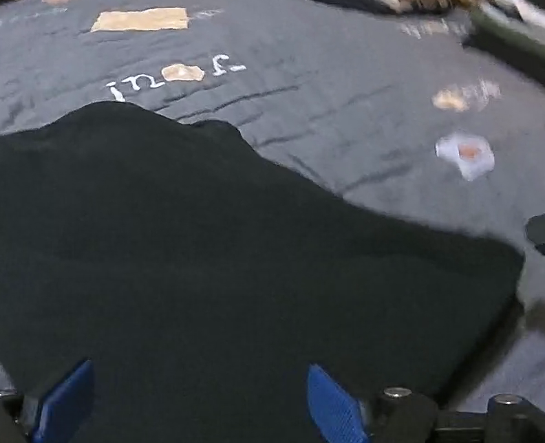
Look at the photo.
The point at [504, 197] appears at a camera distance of 419 millimetres.
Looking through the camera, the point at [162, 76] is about 637 millimetres away.
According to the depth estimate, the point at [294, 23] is 880 millimetres from the camera.
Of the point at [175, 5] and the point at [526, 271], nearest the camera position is the point at [526, 271].
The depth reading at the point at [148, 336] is 260 millimetres.
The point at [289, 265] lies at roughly 308 millimetres from the camera.
